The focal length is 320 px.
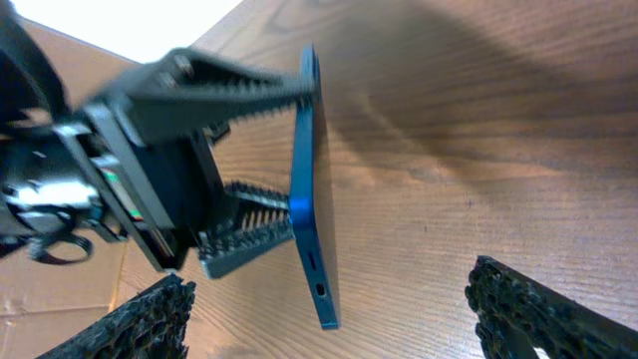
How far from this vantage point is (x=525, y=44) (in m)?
0.219

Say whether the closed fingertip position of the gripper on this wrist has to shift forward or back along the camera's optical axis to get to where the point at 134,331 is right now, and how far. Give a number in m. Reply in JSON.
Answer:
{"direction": "back", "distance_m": 0.028}

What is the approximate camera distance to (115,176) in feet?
0.439

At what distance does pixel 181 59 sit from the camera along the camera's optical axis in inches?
5.90

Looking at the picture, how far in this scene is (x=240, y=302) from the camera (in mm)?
398

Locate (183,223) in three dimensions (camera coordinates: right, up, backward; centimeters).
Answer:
(-7.4, -2.6, -18.1)

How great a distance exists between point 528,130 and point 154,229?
0.230m

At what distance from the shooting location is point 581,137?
18.8 cm

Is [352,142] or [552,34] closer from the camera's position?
[552,34]

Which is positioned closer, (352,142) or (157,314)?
(157,314)

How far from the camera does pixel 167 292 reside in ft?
0.267

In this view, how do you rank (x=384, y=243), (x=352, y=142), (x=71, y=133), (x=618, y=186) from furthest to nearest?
(x=352, y=142), (x=384, y=243), (x=618, y=186), (x=71, y=133)

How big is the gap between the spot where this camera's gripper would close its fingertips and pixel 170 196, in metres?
0.095

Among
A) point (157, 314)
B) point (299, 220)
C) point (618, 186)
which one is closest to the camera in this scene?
point (157, 314)

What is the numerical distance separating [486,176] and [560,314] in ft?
0.576

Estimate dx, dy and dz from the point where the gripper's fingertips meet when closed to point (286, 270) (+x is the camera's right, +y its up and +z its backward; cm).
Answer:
(-3.1, -6.5, -25.4)

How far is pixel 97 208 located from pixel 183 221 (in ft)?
0.140

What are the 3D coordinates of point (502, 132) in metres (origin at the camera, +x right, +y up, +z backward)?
(0.128, 0.031, -0.219)

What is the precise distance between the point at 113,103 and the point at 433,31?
255 millimetres

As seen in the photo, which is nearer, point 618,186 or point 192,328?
point 618,186

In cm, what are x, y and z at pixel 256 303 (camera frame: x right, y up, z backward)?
(-6.9, -14.6, -37.5)

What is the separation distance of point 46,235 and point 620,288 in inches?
11.59

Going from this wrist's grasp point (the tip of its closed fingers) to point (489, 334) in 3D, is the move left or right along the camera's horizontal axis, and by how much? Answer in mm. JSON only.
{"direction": "right", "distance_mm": 47}

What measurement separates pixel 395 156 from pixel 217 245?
0.166 meters

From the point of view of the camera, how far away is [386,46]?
30.9cm

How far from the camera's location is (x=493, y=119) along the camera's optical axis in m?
0.225

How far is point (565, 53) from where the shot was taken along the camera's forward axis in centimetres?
20.1
